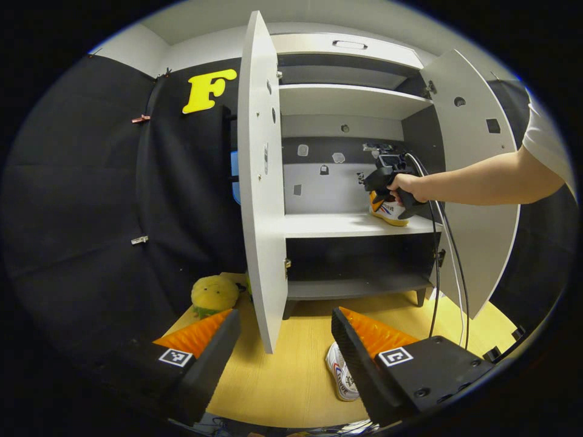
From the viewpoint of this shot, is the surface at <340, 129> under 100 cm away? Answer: yes
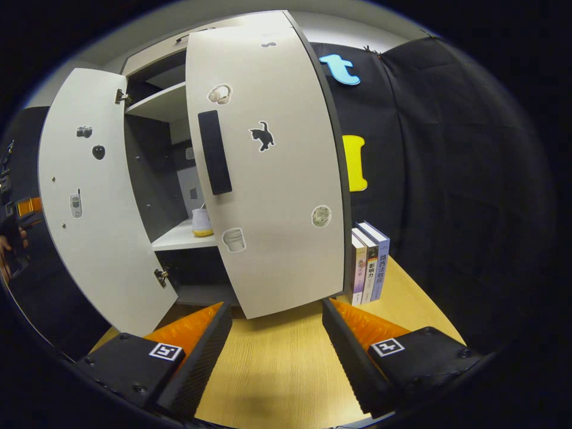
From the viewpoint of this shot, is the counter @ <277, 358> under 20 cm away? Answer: no
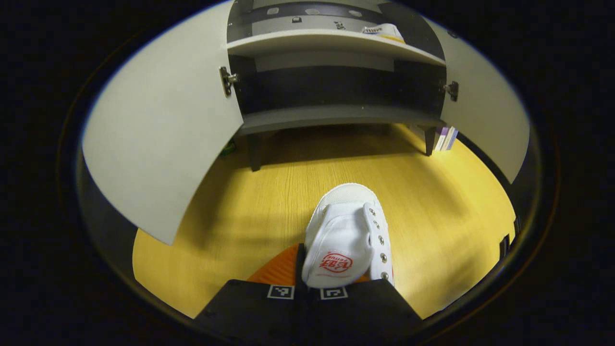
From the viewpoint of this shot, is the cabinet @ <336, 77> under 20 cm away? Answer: no
